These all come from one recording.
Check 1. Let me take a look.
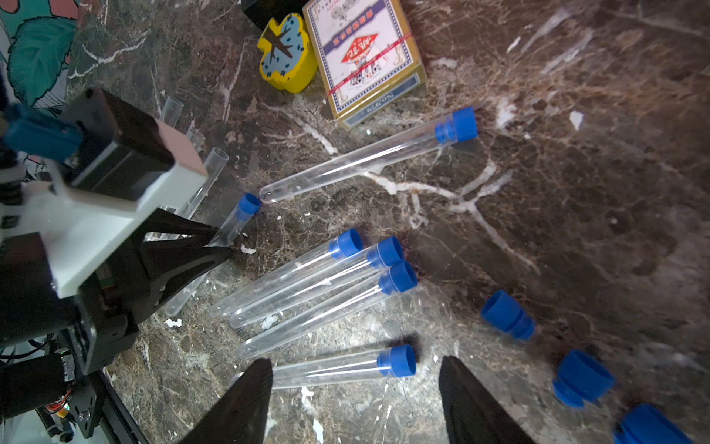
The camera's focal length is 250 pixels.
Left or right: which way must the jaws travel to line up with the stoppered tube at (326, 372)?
left
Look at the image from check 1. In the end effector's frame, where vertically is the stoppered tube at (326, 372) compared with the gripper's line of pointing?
down 8 centimeters
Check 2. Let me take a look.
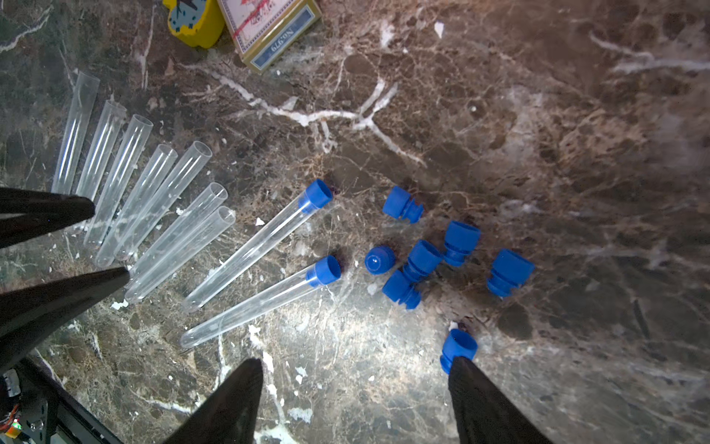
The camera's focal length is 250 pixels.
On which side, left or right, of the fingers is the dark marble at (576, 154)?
right
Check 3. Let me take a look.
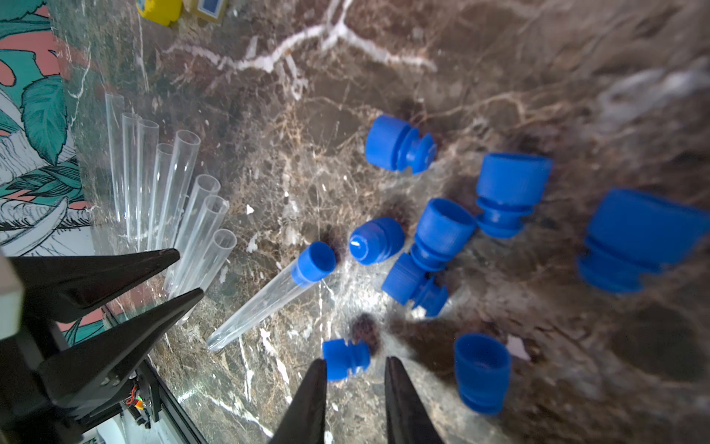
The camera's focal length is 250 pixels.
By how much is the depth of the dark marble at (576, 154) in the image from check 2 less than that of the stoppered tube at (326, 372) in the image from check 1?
6 centimeters
